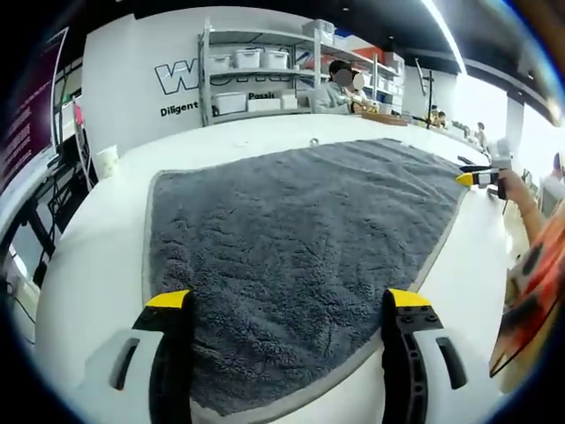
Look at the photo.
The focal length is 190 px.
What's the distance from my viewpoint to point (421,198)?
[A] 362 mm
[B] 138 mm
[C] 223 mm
C

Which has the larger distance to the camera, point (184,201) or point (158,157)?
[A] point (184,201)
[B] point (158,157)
B

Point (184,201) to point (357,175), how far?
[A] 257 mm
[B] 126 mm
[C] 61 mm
A

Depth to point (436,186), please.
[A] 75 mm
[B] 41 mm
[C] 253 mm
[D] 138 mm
C

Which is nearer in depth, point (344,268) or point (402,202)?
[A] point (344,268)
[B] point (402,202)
A

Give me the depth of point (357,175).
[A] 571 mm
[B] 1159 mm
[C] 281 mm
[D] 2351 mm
C

